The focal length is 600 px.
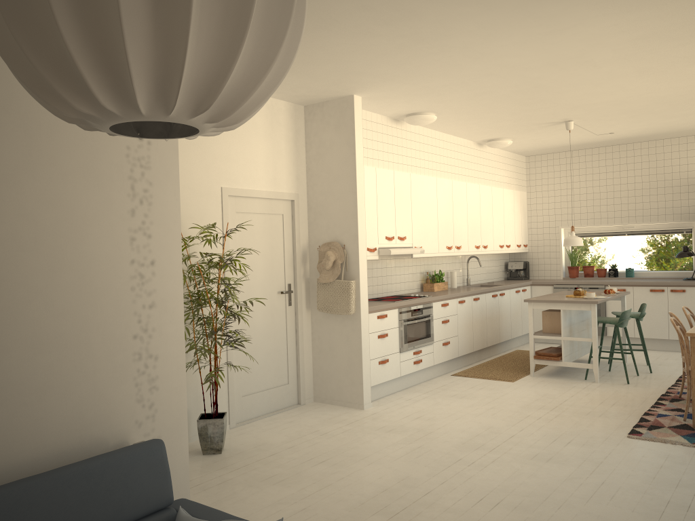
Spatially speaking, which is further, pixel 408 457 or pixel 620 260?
pixel 620 260

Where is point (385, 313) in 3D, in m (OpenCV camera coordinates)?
(0.37, 0.57, 5.94)

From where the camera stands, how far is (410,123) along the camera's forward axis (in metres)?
6.44

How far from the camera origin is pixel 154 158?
249 cm

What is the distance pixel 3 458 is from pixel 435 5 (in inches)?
124

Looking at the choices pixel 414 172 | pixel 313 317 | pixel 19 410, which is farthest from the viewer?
pixel 414 172

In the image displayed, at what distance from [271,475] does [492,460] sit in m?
1.50

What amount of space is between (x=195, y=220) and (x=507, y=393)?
11.3 feet

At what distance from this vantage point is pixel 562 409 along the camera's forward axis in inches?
210

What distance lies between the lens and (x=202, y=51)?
0.91m

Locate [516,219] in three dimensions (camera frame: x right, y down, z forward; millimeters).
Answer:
(2609, -564, 9272)

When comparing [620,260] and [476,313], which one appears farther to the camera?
[620,260]

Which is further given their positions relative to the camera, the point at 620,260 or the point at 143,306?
the point at 620,260

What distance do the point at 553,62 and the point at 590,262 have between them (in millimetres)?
5112

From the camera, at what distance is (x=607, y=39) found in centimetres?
425

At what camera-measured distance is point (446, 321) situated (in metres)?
6.89

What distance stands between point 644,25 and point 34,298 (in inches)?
157

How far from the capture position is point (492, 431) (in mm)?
4749

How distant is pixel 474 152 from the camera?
26.7ft

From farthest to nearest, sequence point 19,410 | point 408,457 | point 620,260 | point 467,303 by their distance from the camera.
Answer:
point 620,260
point 467,303
point 408,457
point 19,410

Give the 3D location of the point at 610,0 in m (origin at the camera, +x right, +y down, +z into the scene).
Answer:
(1.56, -1.52, 3.58)

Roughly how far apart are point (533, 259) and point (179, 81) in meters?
9.28

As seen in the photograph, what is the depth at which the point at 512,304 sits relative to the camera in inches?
334
